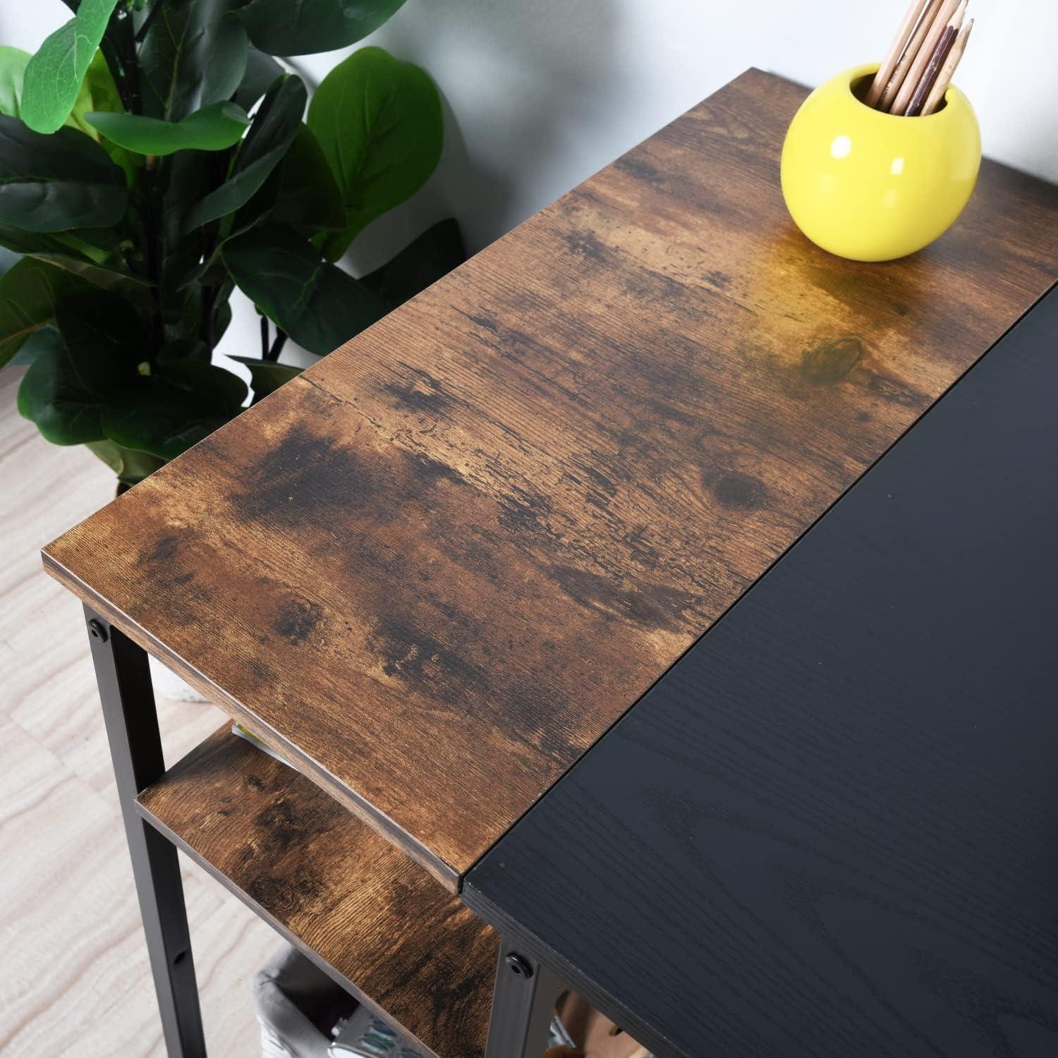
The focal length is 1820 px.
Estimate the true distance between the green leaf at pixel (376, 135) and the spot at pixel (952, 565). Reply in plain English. Best guess: 0.579 m.
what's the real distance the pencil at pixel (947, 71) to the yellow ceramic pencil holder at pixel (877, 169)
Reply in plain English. They're about 0.060 m apart.
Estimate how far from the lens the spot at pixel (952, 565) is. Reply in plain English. Approximately 0.844 m.
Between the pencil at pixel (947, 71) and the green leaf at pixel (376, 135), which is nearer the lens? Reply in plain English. Going with the pencil.
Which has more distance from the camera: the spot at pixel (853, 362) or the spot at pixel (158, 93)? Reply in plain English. The spot at pixel (158, 93) is farther.
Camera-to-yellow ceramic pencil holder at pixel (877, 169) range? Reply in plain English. It's roughly 0.934 m from the lens.
